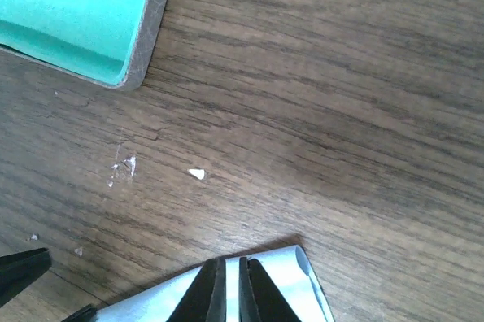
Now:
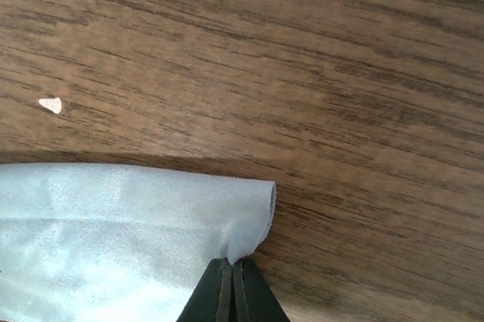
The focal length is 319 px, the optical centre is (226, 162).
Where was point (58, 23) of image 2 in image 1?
[211, 126]
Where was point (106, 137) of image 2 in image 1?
[231, 197]
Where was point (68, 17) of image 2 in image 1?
[219, 123]
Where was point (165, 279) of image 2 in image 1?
hidden
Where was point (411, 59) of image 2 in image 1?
[432, 171]
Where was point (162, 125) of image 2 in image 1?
[270, 194]
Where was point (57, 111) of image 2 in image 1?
[200, 178]
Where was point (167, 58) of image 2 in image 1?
[279, 154]
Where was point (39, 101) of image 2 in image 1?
[189, 170]
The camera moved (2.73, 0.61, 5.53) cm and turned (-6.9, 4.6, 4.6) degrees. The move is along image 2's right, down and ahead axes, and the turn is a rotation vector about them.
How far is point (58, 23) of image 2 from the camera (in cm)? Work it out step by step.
In image 1: (211, 126)
Lens distortion: small
Without the rotation = (211, 126) rotated by (6.9, -4.6, -4.6) degrees = (180, 88)
Parallax in x = 180 - 58 = 122 px
Pixels from centre = 180 - 226 = -46 px
Depth = (focal length * move right - pixels from centre * move ahead) / parallax = (319 * 2.73 - (-46) * 5.53) / 122 = (870.87 - (-254.38)) / 122 = 1125.25 / 122 = 9.2 cm
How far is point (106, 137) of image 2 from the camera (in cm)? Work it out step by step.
In image 1: (231, 197)
Lens distortion: small
Without the rotation = (231, 197) rotated by (6.9, -4.6, -4.6) degrees = (207, 159)
Parallax in x = 207 - 106 = 101 px
Pixels from centre = 207 - 226 = -19 px
Depth = (focal length * move right - pixels from centre * move ahead) / parallax = (319 * 2.73 - (-19) * 5.53) / 101 = (870.87 - (-105.07)) / 101 = 975.94 / 101 = 9.7 cm
